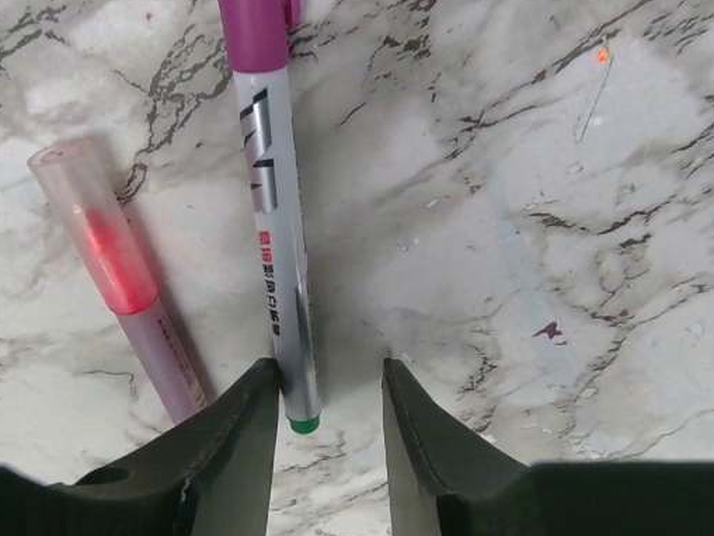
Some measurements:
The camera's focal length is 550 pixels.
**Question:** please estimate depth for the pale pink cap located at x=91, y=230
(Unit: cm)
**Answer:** 12

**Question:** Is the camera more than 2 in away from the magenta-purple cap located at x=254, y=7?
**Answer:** Yes.

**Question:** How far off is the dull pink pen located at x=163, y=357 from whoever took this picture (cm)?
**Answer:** 14

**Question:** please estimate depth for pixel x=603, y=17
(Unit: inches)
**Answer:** 4

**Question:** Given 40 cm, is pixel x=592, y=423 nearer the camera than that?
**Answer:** Yes.

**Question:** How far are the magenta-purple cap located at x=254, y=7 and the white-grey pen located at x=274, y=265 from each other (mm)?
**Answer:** 52

